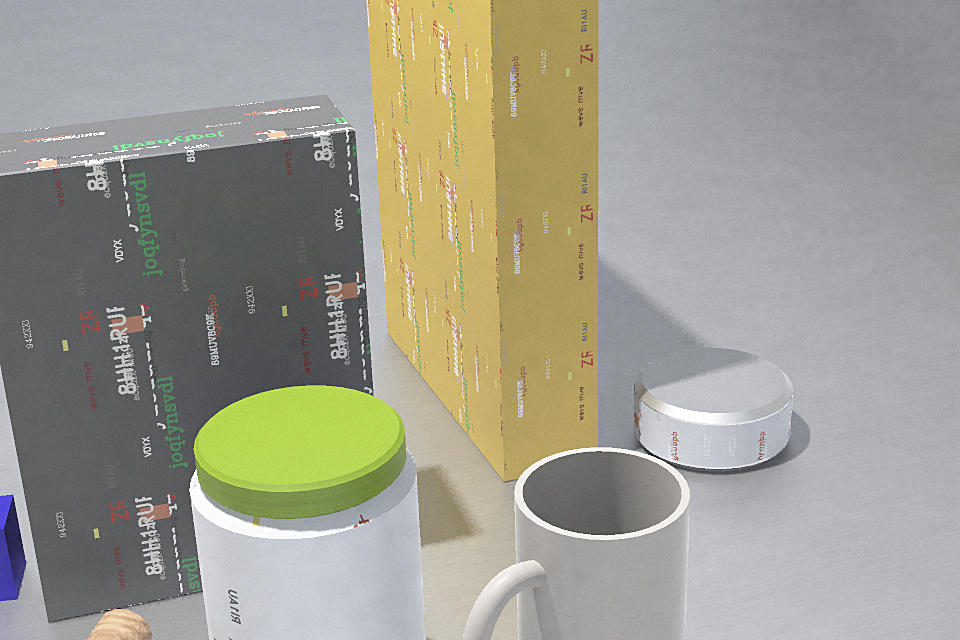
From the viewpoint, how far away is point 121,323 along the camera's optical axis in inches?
25.45

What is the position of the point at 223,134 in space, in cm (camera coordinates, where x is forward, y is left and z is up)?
(64.3, 10.9, 7.9)

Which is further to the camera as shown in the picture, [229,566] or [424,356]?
[424,356]

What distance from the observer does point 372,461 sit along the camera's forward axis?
22.22 inches

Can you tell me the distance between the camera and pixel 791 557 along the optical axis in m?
0.723

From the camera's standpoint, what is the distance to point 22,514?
78.0 cm

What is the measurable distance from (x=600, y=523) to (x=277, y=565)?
0.438ft

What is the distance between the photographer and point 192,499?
581mm

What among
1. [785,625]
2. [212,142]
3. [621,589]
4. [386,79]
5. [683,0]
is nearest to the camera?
[621,589]

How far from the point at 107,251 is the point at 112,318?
0.101 feet

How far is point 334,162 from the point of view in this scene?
0.647 m

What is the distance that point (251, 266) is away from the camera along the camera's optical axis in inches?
25.76

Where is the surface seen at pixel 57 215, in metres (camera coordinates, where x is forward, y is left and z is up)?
(0.619, 0.173, 0.043)

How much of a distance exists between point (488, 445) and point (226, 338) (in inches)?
7.60

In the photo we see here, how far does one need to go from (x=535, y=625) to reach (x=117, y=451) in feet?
0.706

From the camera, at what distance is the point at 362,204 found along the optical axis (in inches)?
46.24

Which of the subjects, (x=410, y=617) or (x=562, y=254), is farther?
(x=562, y=254)
